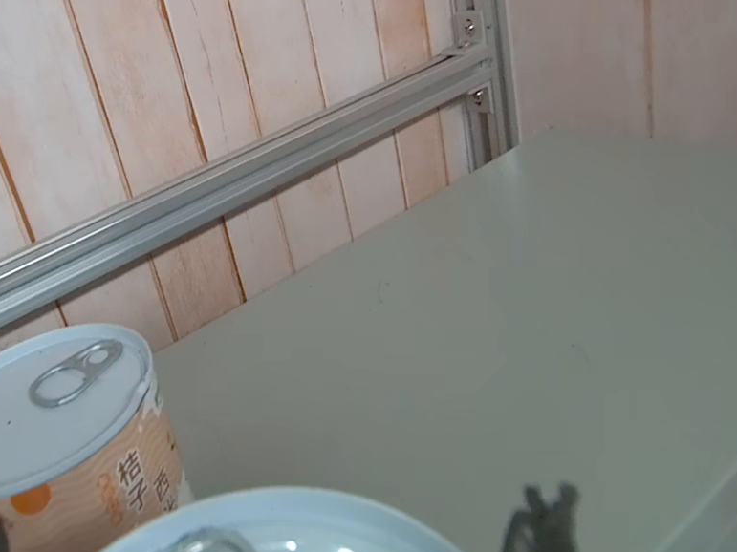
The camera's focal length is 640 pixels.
**From pixel (273,272), how far is pixel (686,35) in cm?**
35.3 cm.

**How far apart are pixel (266,249) and pixel (569,459) in real space, point to point in cm?**
34.8 cm.

**I'd like to know the distance between pixel (585,287) and pixel (581,82). Answer in cm.**
32.9 cm.

**Pixel (569,459) vs pixel (581,82): is the first one nearer the camera?**
Yep.

**Looking at this photo, what's the depth of pixel (585,287) in cm?**
30.5 cm.

**From the camera, how far is pixel (266,249) in cm?**
53.5 cm.

